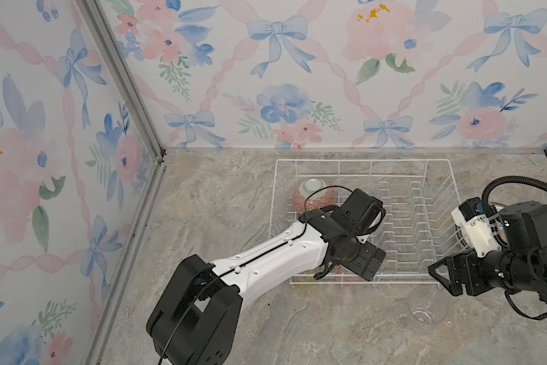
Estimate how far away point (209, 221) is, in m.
1.074
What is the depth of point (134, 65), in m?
1.033
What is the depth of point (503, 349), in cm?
87.2
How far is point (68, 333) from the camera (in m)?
0.843
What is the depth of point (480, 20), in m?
0.960
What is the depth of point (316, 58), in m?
1.040
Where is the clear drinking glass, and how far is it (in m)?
(430, 306), 0.894 m
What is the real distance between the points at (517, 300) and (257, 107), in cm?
82.0
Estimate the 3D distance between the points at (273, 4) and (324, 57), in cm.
17.6
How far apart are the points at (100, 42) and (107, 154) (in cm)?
26.1
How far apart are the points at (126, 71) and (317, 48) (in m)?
0.482
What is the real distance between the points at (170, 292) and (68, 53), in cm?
64.9
